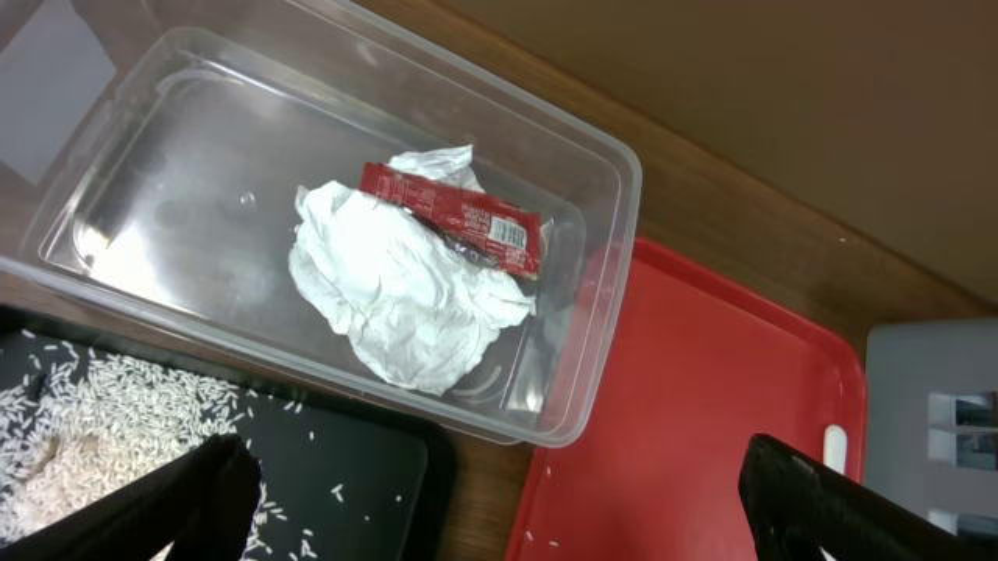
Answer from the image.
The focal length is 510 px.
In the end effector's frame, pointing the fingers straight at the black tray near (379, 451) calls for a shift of 7.5cm to the left and 16.2cm down.
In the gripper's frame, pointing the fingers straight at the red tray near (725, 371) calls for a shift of 18.8cm to the right and 17.9cm down.
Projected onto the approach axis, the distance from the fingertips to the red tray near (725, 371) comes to 27.4cm.
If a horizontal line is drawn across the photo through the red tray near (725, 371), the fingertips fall below it.
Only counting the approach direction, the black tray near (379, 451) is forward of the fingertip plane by 16.6cm.
